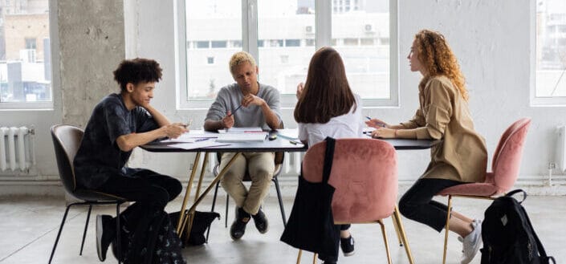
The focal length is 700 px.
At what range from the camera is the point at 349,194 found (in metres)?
2.93

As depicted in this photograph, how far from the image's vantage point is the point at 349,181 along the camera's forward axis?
114 inches

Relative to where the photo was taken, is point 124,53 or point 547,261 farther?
point 124,53

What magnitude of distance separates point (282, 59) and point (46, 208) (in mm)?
2140

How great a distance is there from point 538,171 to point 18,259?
150 inches

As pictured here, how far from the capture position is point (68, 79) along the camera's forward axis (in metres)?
5.21

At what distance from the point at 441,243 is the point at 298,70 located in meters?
2.08

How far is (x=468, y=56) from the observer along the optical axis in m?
5.35

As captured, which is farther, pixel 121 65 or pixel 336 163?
pixel 121 65

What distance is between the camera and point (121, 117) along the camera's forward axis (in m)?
3.35

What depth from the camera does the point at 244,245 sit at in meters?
4.07

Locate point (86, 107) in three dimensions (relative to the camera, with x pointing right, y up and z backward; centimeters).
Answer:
(-147, 19, -521)

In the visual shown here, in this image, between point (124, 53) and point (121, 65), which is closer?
point (121, 65)

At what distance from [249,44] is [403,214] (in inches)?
99.0

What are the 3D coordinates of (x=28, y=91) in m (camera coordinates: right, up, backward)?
(-2.14, 0.34, -5.86)

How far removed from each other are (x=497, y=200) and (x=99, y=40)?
3.22 metres

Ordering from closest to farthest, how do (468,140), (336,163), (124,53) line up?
(336,163) < (468,140) < (124,53)

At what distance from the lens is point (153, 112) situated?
3.67 metres

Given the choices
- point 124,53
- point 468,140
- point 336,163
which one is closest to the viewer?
point 336,163

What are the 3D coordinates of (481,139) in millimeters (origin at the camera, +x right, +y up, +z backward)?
(965, -35, -3387)

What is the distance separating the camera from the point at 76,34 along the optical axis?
518 centimetres

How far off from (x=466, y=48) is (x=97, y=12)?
9.19 ft

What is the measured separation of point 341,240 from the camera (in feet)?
12.0
